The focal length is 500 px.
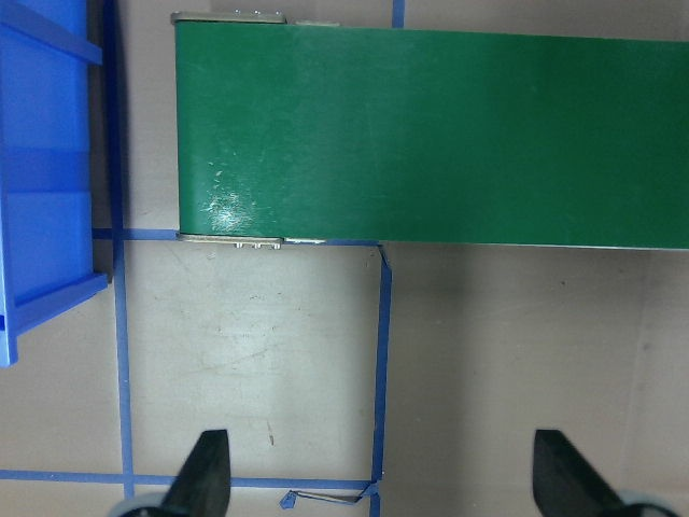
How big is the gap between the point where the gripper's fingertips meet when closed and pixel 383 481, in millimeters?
363

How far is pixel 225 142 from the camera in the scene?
0.364m

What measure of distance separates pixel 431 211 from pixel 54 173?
11.16 inches

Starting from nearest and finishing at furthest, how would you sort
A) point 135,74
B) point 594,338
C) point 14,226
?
1. point 14,226
2. point 135,74
3. point 594,338

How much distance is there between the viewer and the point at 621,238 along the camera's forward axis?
0.376m

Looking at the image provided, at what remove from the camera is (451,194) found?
371 mm

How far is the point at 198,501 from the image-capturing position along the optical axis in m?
0.116

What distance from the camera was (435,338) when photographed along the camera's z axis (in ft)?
1.516

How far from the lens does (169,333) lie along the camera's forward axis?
0.460m

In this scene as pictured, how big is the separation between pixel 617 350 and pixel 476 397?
13.8 cm

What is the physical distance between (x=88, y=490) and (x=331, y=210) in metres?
0.373

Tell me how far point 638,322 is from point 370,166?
0.297 meters

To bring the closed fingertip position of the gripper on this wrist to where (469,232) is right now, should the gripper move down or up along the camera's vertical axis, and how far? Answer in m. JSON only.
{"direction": "up", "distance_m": 0.079}

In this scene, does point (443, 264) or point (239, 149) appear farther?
point (443, 264)

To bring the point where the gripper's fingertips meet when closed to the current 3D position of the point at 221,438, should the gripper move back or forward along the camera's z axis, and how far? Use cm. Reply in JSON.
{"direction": "back", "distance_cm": 2.1}

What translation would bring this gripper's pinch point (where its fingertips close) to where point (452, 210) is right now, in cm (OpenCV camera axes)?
(6.6, -9.5, 21.2)

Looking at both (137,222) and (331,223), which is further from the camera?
(137,222)

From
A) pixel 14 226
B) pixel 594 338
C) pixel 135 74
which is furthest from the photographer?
pixel 594 338

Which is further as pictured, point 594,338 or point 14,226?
point 594,338

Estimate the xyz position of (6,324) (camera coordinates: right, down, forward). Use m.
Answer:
(-0.213, 0.040, 0.312)

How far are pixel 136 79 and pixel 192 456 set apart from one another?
1.255ft

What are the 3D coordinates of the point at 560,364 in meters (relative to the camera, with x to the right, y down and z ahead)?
(0.199, 0.097, 0.467)

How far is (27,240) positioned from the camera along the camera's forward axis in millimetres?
345

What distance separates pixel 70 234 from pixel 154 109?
12.5cm

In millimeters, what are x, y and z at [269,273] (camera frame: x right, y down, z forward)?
(-70, 11, 451)

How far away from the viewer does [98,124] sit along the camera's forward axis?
42.7 centimetres

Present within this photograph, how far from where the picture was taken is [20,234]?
33.6 cm
